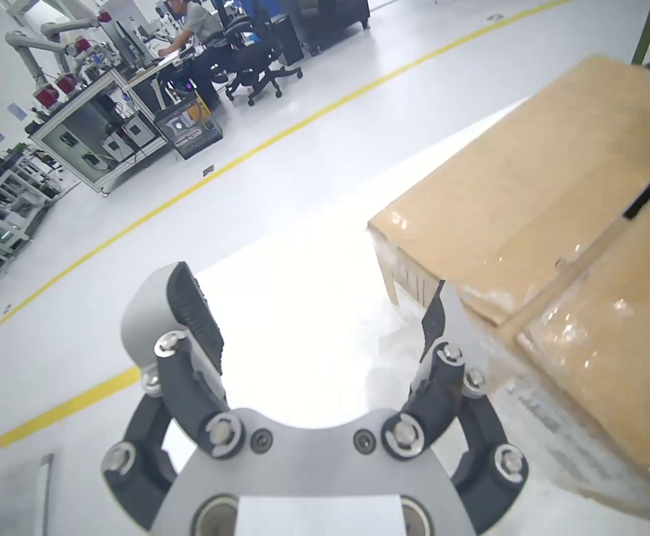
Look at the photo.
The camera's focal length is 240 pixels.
Assess if pixel x=474, y=172 is at a larger distance from the camera than the box @ x=512, y=212. yes
Which is closer to where the photo was taken from, pixel x=255, y=221 or pixel x=221, y=34? pixel x=255, y=221
In this picture, how far from the camera is pixel x=275, y=49? approx. 2382 millimetres
What's the z-distance of pixel x=510, y=260 from the camera? approx. 146 millimetres
